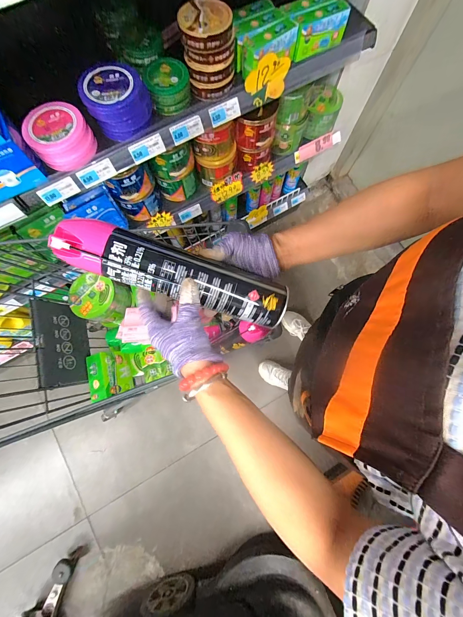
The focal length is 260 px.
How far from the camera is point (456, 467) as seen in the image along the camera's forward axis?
0.144 meters

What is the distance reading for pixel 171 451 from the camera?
1.175m

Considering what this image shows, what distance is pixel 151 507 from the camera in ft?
3.693

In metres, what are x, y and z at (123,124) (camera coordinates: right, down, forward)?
(-0.232, -0.395, 0.560)

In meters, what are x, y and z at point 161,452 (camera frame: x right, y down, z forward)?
(-0.315, 0.652, 1.179)

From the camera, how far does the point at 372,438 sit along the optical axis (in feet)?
0.631

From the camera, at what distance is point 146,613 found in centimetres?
98.0

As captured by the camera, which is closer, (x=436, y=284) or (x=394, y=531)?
(x=436, y=284)

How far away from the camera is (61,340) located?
2.281 feet

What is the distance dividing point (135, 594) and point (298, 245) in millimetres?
1605

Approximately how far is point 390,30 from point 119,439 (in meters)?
1.808

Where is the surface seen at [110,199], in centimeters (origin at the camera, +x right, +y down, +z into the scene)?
(-37.8, -34.2, 81.7)

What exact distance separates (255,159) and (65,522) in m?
1.686

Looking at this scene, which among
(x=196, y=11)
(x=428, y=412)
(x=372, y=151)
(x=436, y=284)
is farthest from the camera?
(x=372, y=151)

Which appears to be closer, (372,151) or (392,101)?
(392,101)

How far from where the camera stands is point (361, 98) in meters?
0.997

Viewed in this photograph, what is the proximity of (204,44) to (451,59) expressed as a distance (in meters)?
1.048

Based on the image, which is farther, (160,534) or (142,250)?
(160,534)

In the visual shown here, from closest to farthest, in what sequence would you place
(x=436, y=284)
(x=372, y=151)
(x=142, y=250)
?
(x=436, y=284), (x=142, y=250), (x=372, y=151)

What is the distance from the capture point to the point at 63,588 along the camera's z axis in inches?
43.81

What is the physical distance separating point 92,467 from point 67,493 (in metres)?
0.178

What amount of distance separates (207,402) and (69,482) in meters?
1.356

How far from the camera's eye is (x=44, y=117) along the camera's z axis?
0.546 metres
